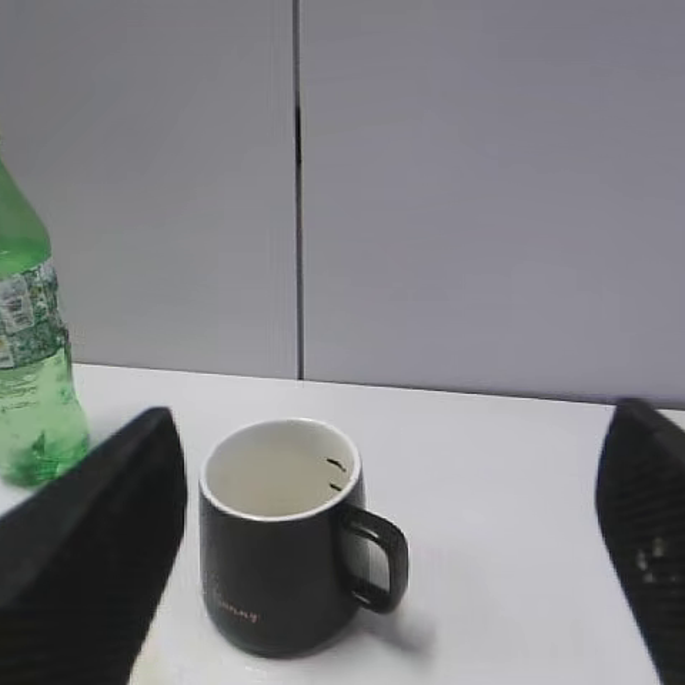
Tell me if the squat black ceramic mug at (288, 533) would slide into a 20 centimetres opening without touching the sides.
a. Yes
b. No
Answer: a. Yes
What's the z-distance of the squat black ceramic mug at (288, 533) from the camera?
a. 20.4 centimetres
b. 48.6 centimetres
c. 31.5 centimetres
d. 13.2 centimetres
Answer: c. 31.5 centimetres
